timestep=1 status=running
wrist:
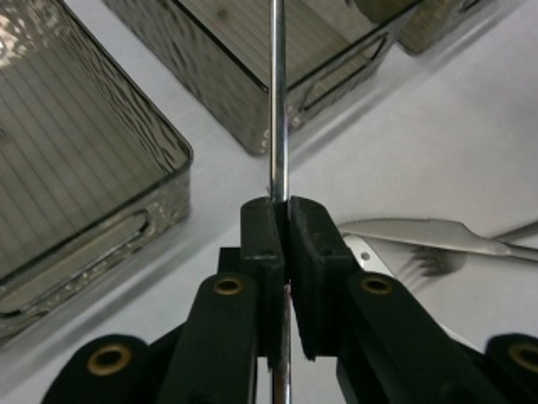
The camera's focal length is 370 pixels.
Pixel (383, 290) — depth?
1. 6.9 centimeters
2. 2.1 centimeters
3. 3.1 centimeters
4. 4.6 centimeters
1. 6.9 centimeters
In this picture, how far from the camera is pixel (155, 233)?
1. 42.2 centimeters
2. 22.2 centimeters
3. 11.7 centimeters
2. 22.2 centimeters
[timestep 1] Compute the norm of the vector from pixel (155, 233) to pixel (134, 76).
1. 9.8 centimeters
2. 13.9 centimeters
2. 13.9 centimeters
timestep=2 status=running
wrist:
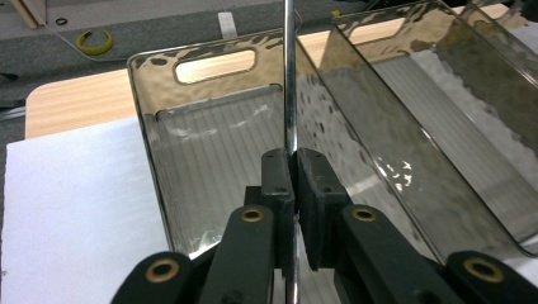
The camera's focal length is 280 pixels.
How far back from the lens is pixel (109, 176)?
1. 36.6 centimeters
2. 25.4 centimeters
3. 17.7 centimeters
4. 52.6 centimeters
2. 25.4 centimeters
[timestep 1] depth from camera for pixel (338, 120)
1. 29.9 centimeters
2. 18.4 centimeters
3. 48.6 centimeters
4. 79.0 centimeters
1. 29.9 centimeters
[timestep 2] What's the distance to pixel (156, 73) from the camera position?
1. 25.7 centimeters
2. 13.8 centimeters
1. 25.7 centimeters
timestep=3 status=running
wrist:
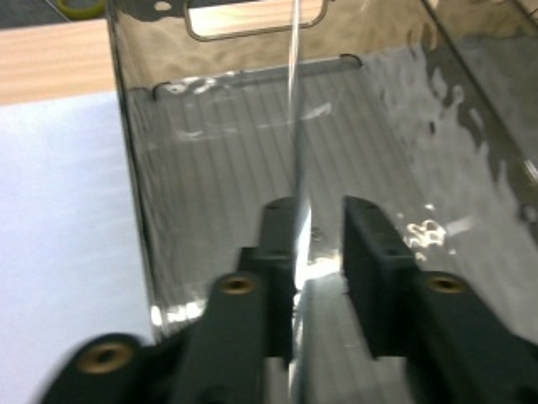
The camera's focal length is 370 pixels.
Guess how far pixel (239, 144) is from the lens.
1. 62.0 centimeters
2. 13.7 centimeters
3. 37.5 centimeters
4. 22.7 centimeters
4. 22.7 centimeters
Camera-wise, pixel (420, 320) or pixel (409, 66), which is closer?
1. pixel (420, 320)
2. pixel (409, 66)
1. pixel (420, 320)
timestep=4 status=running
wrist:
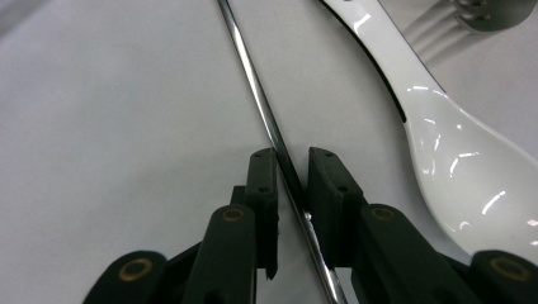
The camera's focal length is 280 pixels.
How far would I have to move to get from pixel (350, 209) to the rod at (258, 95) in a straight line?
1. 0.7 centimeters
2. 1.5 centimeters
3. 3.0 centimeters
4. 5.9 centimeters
4. 5.9 centimeters
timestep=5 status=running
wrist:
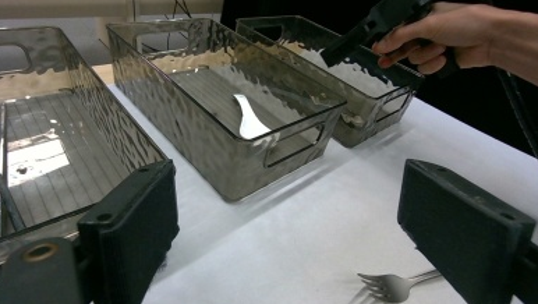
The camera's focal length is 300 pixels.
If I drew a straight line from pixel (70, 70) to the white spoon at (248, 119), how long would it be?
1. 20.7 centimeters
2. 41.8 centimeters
1. 20.7 centimeters
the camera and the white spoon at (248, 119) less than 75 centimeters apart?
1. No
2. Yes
2. Yes
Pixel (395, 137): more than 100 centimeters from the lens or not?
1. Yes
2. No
2. No
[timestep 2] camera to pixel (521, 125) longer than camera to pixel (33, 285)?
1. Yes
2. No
1. Yes
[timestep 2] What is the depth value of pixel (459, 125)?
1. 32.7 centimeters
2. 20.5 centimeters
1. 32.7 centimeters
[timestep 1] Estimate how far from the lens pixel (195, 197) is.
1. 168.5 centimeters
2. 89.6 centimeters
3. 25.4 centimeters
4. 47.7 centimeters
3. 25.4 centimeters
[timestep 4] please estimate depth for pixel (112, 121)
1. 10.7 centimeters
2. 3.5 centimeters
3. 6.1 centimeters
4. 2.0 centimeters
1. 10.7 centimeters
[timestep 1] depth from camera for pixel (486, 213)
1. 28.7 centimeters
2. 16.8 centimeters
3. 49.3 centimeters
1. 28.7 centimeters
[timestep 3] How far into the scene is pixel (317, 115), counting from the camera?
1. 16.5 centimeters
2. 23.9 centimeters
2. 23.9 centimeters
